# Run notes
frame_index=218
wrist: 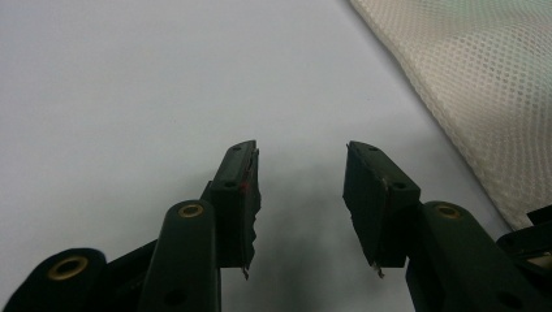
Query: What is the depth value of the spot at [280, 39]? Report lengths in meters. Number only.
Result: 0.191
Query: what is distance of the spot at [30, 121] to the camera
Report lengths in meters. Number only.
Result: 0.150
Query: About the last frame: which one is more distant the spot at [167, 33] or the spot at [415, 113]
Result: spot at [167, 33]
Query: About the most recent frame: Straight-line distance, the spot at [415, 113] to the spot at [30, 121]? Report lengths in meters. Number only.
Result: 0.213
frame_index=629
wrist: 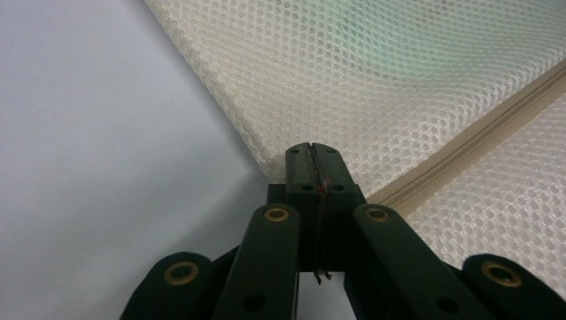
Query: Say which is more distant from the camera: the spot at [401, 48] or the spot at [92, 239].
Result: spot at [401, 48]
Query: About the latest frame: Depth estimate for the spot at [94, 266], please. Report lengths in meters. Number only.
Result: 0.096
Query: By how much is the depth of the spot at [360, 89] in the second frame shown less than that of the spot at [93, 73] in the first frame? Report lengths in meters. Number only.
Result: 0.031
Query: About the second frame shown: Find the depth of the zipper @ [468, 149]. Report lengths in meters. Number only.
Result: 0.121
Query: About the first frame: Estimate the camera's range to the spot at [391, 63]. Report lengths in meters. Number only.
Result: 0.184
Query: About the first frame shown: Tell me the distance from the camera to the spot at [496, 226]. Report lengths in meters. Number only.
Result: 0.131
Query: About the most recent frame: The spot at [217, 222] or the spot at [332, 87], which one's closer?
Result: spot at [217, 222]
